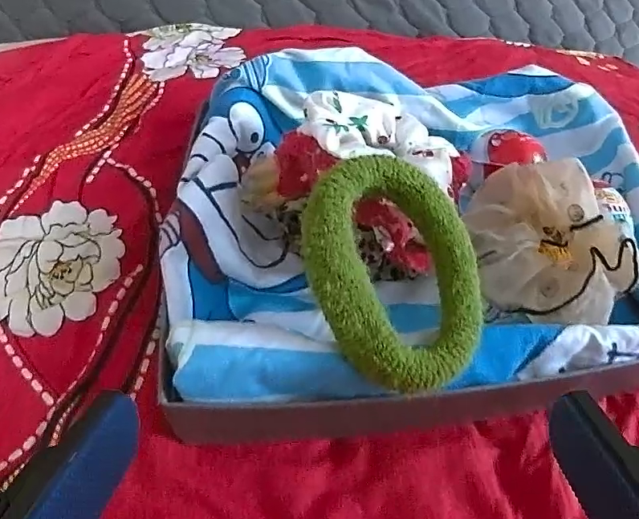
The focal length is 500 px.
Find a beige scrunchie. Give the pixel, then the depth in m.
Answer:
(550, 240), 0.203 m

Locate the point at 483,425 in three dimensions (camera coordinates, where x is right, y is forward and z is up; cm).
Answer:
(7.4, 21.0, -7.7)

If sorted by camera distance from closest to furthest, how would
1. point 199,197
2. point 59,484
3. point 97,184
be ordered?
point 59,484, point 199,197, point 97,184

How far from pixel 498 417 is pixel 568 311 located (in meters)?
0.059

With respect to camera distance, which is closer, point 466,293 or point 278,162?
point 466,293

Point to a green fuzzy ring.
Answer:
(389, 272)

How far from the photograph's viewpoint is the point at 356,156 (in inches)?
7.04

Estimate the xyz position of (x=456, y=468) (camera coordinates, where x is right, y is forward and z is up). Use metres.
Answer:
(0.058, 0.194, -0.091)

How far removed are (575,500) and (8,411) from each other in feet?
0.833

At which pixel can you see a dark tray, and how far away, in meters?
(357, 416), 0.187 meters

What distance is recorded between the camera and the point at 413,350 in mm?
166

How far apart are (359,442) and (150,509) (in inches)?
3.66

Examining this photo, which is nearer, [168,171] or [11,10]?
[168,171]

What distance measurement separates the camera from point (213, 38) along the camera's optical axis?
1.460 ft

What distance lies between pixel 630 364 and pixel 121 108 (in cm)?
36.4

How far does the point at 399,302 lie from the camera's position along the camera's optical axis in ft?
0.815

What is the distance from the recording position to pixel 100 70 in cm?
37.2

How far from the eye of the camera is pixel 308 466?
19.4cm

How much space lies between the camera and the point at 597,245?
19.4 cm

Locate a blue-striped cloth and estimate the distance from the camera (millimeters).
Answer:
(566, 119), 330 millimeters

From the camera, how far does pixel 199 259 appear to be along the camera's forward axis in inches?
8.48
